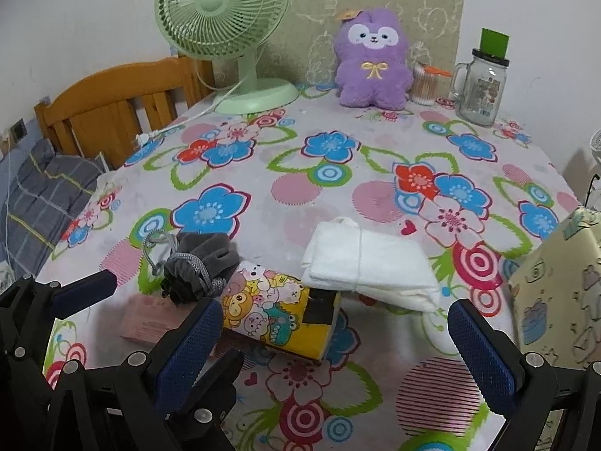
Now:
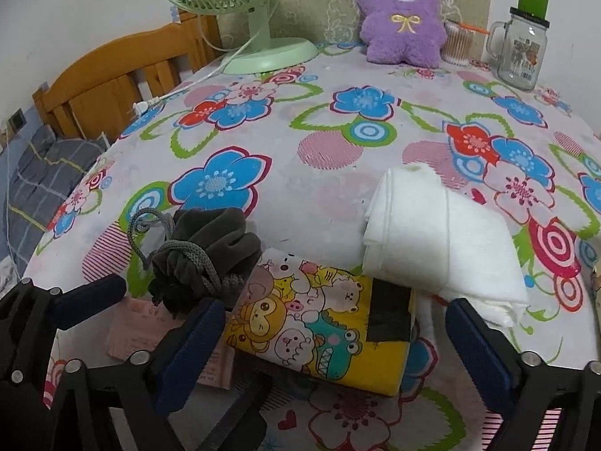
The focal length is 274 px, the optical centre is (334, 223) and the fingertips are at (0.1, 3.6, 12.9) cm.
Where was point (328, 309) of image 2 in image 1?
[280, 301]
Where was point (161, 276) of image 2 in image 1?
[170, 277]
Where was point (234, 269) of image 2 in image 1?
[220, 273]
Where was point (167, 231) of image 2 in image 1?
[173, 247]
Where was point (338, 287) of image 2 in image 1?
[287, 287]
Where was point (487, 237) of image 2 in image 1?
[394, 262]
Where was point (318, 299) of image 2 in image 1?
[274, 295]
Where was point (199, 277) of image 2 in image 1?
[196, 277]
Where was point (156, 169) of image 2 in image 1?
[159, 197]
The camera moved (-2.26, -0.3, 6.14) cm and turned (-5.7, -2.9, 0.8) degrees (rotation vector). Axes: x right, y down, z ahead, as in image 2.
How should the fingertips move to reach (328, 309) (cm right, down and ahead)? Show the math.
Same point in image 1: (280, 301)
Lens distortion: small
Without the rotation = (280, 301) rotated by (5.7, 2.9, -0.8) degrees = (296, 272)
Shift in y = 272 - 309 = -37 px
Pixels from centre = 272 - 223 = 49 px
Depth = (focal length * move down - pixels from centre * move ahead) / shift = (274 * (-0.3) - 49 * 6.14) / (-37) = (-82.2 - 300.86) / (-37) = -383.06 / (-37) = 10.4 cm
Right of the camera = (x - centre x) * depth / focal length = (328 - 334) * 10.4 / 274 = -0.2 cm
Down from the camera = (y - centre y) * depth / focal length = (309 - 223) * 10.4 / 274 = 3.3 cm
Offset = (right, down, depth) - fingertips = (-0.2, 3.3, 10.4) - (0.1, 3.6, 12.9) = (-0.3, -0.3, -2.5) cm
Would closing now pinch that exact spot? yes
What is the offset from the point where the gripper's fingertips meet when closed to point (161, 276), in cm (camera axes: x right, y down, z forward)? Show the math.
Same point in image 1: (170, 277)
Lens distortion: too large to triangulate
Estimated depth ~ 11.0 cm
Right of the camera ~ -8.3 cm
Down from the camera ~ 2.5 cm
Offset = (right, down, depth) - fingertips = (-8.3, 2.5, 11.0) - (0.1, 3.6, 12.9) = (-8.4, -1.1, -1.9) cm
Would closing now pinch that exact spot? no
